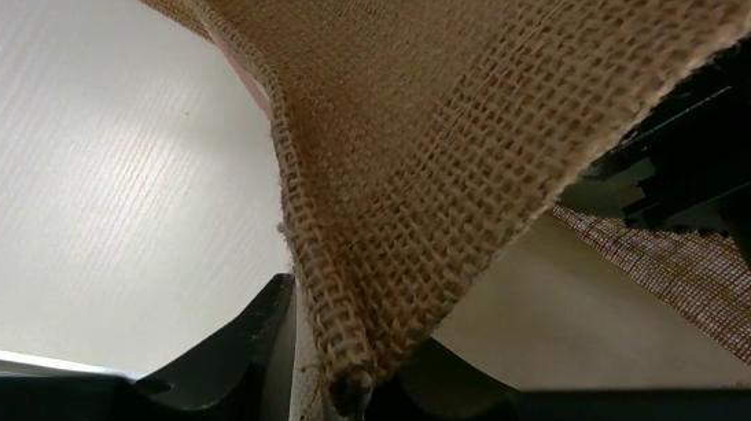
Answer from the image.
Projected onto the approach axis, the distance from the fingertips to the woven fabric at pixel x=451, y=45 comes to 0.7 cm.
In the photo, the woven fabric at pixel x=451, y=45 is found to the right of the gripper.
